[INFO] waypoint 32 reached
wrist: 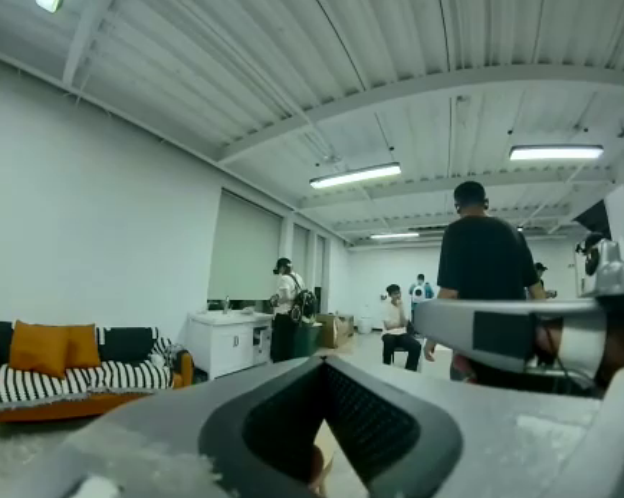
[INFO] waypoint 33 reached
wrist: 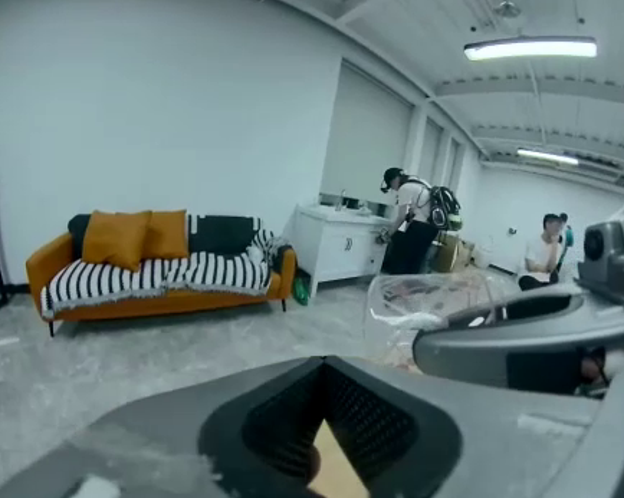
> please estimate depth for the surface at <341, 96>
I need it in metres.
about 2.05 metres
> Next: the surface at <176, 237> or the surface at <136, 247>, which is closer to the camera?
the surface at <136, 247>
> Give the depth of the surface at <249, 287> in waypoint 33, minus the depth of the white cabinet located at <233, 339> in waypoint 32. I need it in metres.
-0.86 metres
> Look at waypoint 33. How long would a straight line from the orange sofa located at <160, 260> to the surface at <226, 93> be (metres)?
about 1.34 metres
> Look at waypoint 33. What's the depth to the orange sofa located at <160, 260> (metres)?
about 1.29 metres
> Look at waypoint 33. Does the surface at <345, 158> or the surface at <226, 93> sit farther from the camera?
the surface at <345, 158>
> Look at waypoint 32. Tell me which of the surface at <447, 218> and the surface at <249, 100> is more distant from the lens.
the surface at <447, 218>
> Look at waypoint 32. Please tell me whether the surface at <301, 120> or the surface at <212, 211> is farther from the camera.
the surface at <212, 211>
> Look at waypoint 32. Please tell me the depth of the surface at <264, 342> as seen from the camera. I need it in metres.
about 2.58 metres
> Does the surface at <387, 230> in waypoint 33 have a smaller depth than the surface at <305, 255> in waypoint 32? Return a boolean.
true
